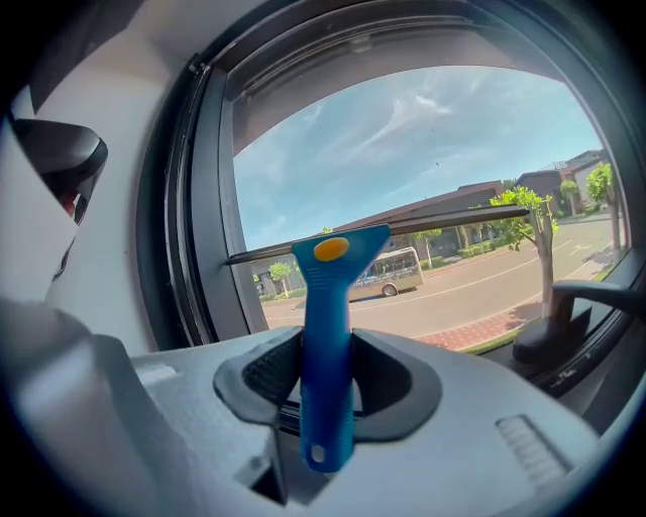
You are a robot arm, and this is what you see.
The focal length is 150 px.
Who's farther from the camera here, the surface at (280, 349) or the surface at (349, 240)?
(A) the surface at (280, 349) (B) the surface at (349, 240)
(B) the surface at (349, 240)
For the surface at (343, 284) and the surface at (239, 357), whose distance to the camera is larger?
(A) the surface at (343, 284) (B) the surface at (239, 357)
(A) the surface at (343, 284)
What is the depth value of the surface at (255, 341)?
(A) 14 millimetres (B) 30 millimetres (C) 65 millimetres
(C) 65 millimetres
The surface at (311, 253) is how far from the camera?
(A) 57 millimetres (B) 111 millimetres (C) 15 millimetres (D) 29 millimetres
(B) 111 millimetres
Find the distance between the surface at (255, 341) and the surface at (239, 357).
14 millimetres
